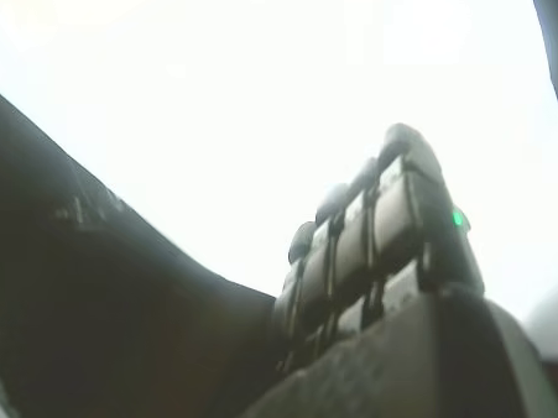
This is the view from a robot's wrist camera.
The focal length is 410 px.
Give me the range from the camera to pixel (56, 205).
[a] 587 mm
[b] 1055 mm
a
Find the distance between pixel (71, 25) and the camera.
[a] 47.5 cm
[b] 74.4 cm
a
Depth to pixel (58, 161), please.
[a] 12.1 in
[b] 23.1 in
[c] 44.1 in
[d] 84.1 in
b
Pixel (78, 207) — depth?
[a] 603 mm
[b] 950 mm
a
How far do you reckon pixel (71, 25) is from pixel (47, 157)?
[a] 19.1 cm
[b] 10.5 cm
a
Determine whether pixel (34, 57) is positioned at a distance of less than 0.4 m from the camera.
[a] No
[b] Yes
a
